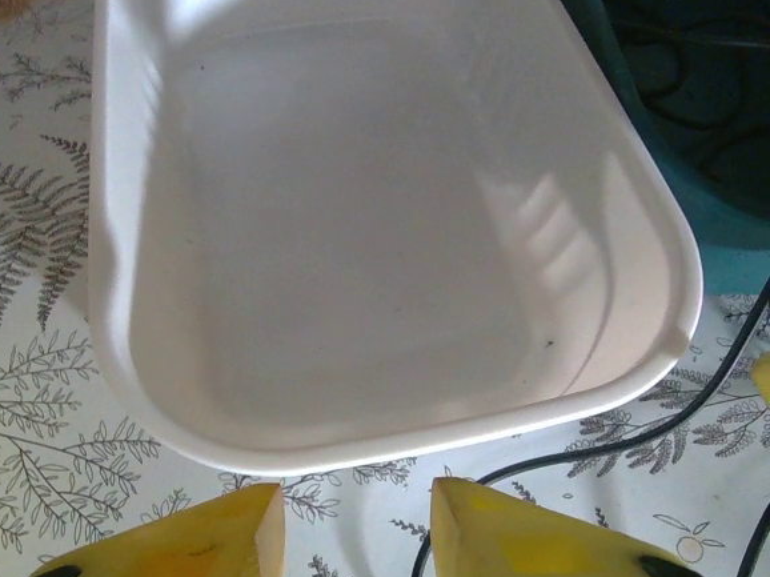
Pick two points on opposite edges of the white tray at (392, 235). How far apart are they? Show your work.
Actual span ~ 16.6 cm
Edges: (91, 235), (690, 235)
Span in the image = 690 - 91 = 599 px
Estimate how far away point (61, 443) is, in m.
0.179
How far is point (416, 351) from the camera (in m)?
0.194
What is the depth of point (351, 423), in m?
0.182
